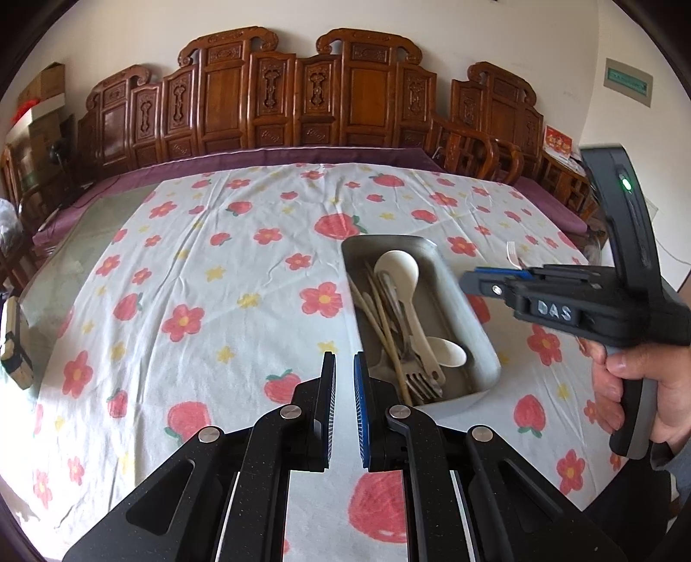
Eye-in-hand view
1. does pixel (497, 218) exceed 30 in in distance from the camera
No.
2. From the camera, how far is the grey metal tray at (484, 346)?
Along the camera's viewing axis, the grey metal tray at (484, 346) is 8.7 in out.
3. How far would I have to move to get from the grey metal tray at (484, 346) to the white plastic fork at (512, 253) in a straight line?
distance from the grey metal tray at (484, 346) to the white plastic fork at (512, 253) is roughly 11.7 in
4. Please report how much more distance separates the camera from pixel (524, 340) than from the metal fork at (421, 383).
The range offset of pixel (524, 340) beyond the metal fork at (421, 383) is 2.4 in.
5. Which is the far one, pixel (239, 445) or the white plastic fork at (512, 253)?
Of pixel (239, 445) and the white plastic fork at (512, 253), the camera is farther from the white plastic fork at (512, 253).
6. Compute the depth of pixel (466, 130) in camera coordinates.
Along the camera's viewing axis, pixel (466, 130) is 31.9 in out.
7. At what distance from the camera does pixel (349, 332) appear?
The scene depth at pixel (349, 332) is 11.0 in.
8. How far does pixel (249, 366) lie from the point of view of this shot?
Pixel (249, 366) lies at roughly 9.5 in from the camera.
